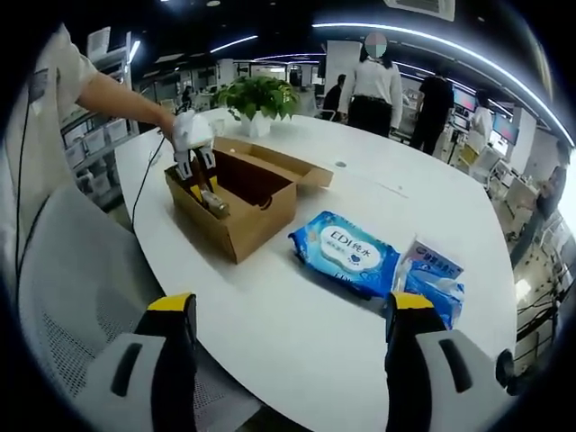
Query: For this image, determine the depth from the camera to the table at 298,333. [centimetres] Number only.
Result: 21.9
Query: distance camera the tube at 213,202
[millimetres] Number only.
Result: 376
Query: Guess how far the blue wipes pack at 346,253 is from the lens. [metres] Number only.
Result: 0.286
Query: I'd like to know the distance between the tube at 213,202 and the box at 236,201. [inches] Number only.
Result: 2.7
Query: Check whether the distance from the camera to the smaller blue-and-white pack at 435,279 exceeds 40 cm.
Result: no
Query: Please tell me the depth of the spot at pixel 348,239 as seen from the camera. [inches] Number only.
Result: 12.2
